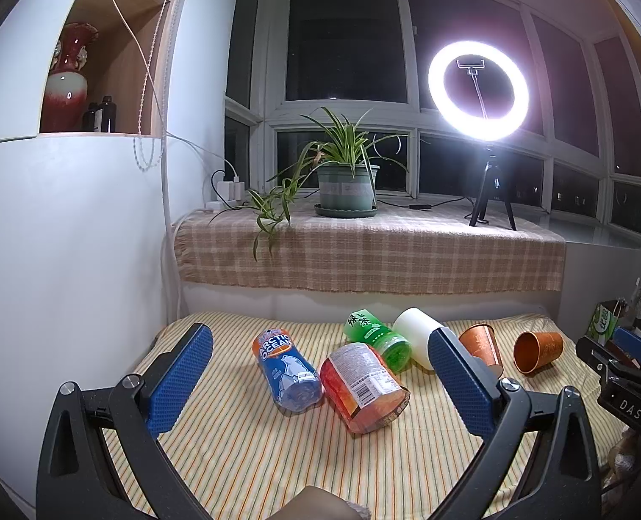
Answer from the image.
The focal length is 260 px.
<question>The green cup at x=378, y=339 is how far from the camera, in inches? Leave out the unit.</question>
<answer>14.1</answer>
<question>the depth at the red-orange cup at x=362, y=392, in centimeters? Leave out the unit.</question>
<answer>24.6</answer>
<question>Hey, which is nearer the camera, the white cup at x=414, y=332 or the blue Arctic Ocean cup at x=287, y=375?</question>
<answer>blue Arctic Ocean cup</answer>
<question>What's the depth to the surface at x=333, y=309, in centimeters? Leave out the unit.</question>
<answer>52.3</answer>
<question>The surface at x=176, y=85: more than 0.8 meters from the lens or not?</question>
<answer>no</answer>
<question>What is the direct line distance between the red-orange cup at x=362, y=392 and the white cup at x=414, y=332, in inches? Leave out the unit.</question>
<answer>6.4</answer>
